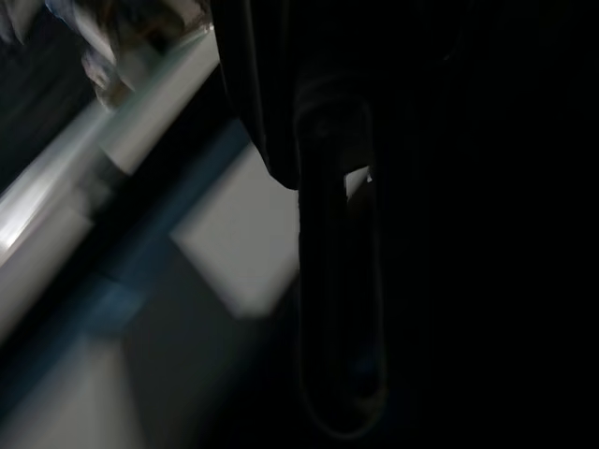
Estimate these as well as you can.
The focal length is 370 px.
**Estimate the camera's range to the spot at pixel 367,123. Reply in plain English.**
The depth is 58 mm.

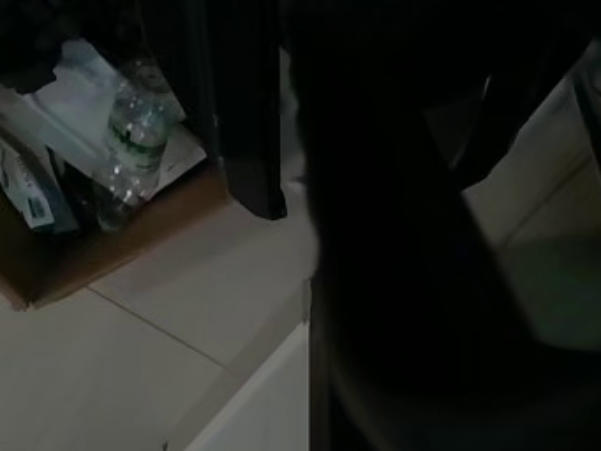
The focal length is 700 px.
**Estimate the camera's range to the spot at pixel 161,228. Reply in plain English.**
The depth is 639 mm.

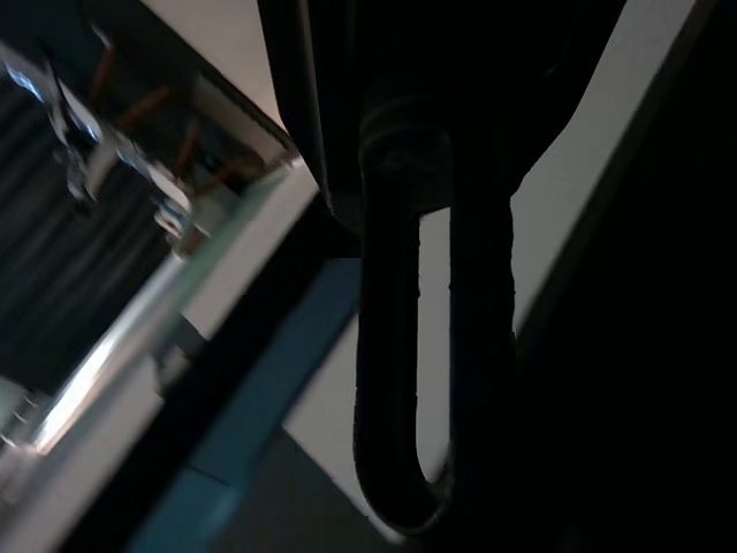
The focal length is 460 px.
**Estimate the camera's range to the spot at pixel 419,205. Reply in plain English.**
The depth is 65 mm.

